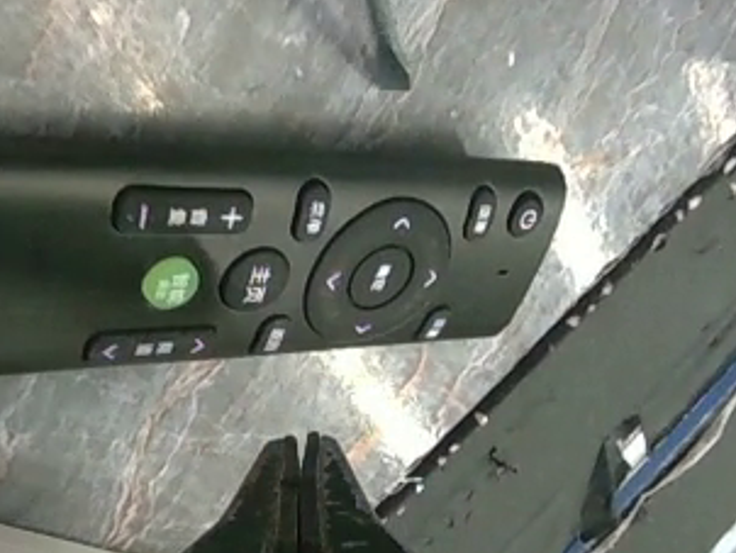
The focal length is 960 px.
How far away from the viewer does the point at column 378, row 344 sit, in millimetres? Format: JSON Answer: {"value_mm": 181}
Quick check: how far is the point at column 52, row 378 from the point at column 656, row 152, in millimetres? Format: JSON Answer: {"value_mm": 146}
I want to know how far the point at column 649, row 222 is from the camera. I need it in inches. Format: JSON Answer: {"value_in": 9.2}
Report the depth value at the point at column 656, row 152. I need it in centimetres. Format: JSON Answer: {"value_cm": 22.6}
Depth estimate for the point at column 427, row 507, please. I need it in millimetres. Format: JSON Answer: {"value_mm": 218}
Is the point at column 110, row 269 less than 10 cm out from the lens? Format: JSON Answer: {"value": false}
